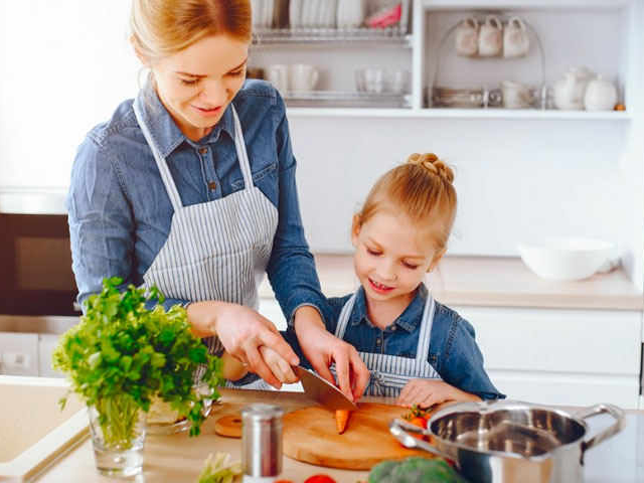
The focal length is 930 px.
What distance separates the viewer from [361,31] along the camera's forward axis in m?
2.94

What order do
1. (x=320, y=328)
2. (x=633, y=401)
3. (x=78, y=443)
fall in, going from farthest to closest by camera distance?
(x=633, y=401) → (x=320, y=328) → (x=78, y=443)

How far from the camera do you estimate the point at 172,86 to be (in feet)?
4.60

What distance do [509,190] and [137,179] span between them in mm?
1958

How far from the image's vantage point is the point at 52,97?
9.34 feet

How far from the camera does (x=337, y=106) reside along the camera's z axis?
9.99ft

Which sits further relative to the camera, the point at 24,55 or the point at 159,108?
the point at 24,55

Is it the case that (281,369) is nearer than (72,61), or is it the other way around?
(281,369)

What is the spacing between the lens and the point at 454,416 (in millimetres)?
1124

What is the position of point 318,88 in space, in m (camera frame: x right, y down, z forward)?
(-0.01, -0.53, 3.19)

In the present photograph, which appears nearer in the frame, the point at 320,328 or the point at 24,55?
the point at 320,328

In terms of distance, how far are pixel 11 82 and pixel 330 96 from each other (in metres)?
0.99

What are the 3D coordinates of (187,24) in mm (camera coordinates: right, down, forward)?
(-193, -311, 1336)

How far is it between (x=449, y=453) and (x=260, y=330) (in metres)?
0.42

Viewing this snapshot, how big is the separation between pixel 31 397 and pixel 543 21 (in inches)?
87.6

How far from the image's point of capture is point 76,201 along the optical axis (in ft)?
4.74

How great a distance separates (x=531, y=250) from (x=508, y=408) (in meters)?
1.69

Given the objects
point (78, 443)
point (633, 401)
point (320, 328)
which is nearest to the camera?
point (78, 443)

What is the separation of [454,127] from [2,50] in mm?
1478

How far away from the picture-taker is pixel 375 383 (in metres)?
1.61

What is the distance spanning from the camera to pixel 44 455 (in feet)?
3.83

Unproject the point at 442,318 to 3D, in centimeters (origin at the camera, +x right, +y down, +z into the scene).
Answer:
(21, 14, 164)

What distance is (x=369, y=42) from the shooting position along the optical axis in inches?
118
